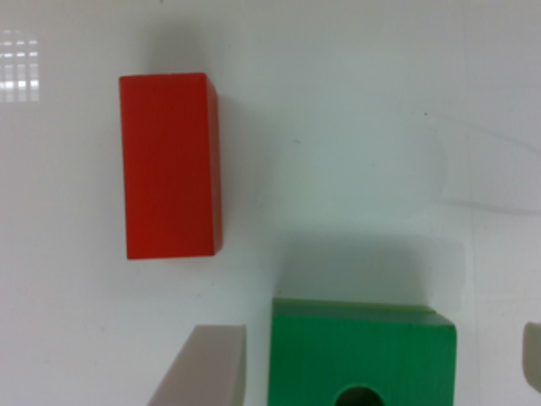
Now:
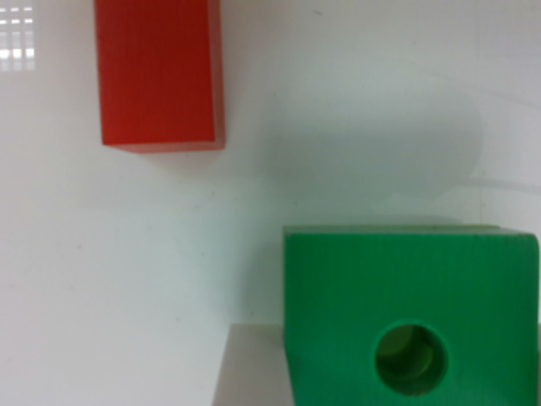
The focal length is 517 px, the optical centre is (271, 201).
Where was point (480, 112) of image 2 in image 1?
[428, 219]
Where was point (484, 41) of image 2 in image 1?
[430, 163]
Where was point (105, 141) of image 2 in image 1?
[129, 256]
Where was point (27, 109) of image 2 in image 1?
[64, 218]
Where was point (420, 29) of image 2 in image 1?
[378, 154]
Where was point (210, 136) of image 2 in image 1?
[211, 251]
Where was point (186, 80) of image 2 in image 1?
[193, 210]
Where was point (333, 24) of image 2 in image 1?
[309, 150]
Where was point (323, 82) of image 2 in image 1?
[302, 195]
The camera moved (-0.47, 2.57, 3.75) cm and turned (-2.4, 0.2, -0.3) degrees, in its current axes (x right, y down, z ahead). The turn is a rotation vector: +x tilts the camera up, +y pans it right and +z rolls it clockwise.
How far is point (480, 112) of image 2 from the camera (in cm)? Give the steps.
In image 1: (428, 219)
Lens distortion: small
With the camera's turn undone = (428, 219) rotated by (2.4, -0.2, 0.3) degrees = (426, 198)
Shift in y = 198 − 112 = 86 px
Pixels from centre = 198 − 201 = -3 px
Depth = (focal length × move down − pixels from centre × move ahead) ÷ shift = (517 × 2.57 − (-3) × 3.75) ÷ 86 = (1328.69 − (-11.25)) ÷ 86 = 1339.94 ÷ 86 = 15.6 cm
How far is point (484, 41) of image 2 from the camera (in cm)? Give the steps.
In image 1: (430, 163)
Lens distortion: small
With the camera's turn undone = (430, 163) rotated by (2.4, -0.2, 0.3) degrees = (429, 142)
Shift in y = 142 − 41 = 101 px
Pixels from centre = 142 − 201 = -59 px
Depth = (focal length × move down − pixels from centre × move ahead) ÷ shift = (517 × 2.57 − (-59) × 3.75) ÷ 101 = (1328.69 − (-221.25)) ÷ 101 = 1549.94 ÷ 101 = 15.3 cm
